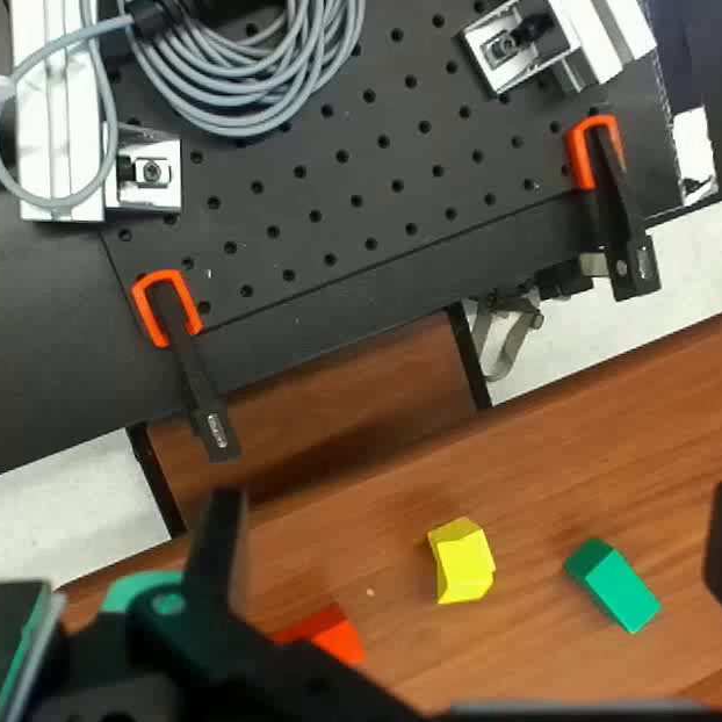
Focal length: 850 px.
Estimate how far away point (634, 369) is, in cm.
58.1
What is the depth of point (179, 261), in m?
0.484
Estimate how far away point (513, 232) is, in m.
0.530
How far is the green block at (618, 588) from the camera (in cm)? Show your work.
True span ≈ 6.5 cm
Endpoints: (579, 549), (649, 619)
Apparent span = sqrt((649 - 579)^2 + (619 - 549)^2) = 99 px
Depth = focal length * true span / apparent span = 850 * 6.5 / 99 = 55.8 cm
